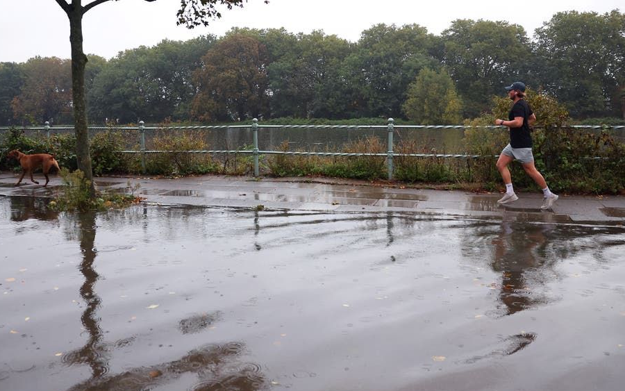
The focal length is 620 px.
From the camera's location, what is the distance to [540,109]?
12.0 metres

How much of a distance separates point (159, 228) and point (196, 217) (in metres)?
1.04

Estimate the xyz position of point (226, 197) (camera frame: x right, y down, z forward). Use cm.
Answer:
(-169, 4, 1212)

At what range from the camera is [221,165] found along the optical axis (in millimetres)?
15639

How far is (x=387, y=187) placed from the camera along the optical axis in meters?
13.0

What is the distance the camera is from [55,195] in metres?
12.5

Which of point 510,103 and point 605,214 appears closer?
point 605,214

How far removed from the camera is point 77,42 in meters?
11.0

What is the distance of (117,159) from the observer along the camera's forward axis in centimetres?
1611

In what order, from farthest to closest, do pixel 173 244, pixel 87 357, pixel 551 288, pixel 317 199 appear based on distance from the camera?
pixel 317 199, pixel 173 244, pixel 551 288, pixel 87 357

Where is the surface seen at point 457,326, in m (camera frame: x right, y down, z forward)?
(1.14, 1.02, 4.87)

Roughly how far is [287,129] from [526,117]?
629 cm

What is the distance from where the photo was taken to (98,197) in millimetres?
11153

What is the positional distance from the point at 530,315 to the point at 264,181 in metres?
9.71

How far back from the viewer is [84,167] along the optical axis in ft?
36.1

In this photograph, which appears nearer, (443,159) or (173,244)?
(173,244)

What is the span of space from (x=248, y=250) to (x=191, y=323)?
8.58ft

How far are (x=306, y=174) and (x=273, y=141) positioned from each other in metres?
1.20

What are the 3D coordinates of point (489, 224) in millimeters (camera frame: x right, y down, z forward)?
(2598, 429, 9163)

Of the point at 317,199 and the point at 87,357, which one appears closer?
the point at 87,357

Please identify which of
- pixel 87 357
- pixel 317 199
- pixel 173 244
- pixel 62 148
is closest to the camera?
pixel 87 357

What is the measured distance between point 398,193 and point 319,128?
313 centimetres

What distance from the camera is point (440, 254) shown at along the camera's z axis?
729cm
